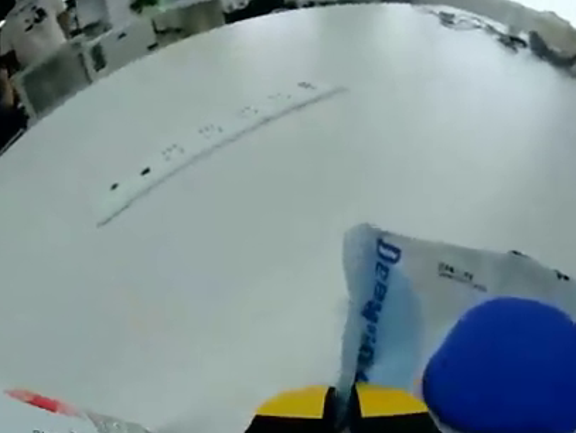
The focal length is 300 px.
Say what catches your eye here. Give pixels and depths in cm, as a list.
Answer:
- wipes pack (487, 348): 10.5 cm

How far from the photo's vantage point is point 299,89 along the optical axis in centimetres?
33.2

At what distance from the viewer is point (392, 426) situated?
69mm

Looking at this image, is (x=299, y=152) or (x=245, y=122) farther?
(x=245, y=122)

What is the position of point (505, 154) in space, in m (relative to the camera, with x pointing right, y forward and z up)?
(0.204, 0.229, 0.068)

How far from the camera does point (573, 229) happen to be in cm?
16.2

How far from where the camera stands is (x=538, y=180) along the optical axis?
20.3 centimetres

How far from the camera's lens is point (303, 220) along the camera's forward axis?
19.3 cm

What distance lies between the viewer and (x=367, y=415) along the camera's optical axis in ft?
0.256

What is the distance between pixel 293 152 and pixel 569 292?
0.227 m

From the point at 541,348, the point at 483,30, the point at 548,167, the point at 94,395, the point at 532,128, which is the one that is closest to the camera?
the point at 541,348

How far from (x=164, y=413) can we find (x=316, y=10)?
102.1 cm

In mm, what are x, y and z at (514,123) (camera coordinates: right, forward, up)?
(261, 273, 124)

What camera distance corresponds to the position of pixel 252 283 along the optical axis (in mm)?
165

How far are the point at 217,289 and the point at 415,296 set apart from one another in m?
0.108

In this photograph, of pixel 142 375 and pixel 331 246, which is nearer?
pixel 142 375

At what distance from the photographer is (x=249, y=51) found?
1.566ft

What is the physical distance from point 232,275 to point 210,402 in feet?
0.239
